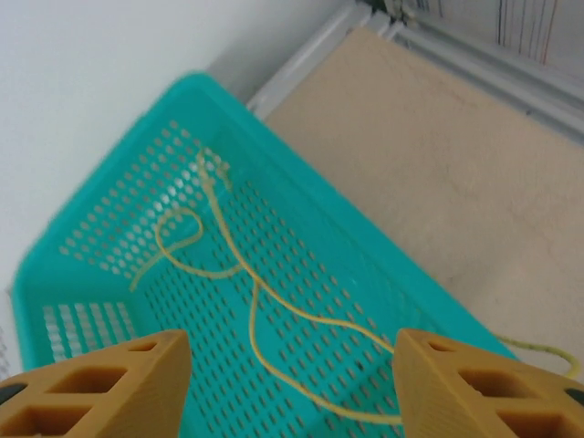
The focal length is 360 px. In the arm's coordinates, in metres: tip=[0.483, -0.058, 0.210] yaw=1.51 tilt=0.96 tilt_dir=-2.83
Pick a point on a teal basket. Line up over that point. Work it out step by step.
Teal basket: pixel (308, 242)
Where the gripper would land: (417, 360)
Error right in the picture ~ -0.078 m
Error up in the picture ~ 0.095 m
Picture right, in the arm's axes = (cos(yaw), sin(yaw)) = (cos(1.51), sin(1.51)) = (0.061, 0.998)
Picture up, in the arm's axes = (-sin(yaw), cos(yaw)) = (-0.998, 0.061)
Move = error right * picture right + error up * picture up = -0.078 * (0.061, 0.998) + 0.095 * (-0.998, 0.061) = (-0.100, -0.072) m
Goal = tip + move = (0.483, -0.058) + (-0.100, -0.072) = (0.383, -0.130) m
Length of the move = sqrt((-0.100)**2 + (-0.072)**2) = 0.123 m
Lined up to begin with (within 0.02 m)? 0.123 >= 0.02, so no
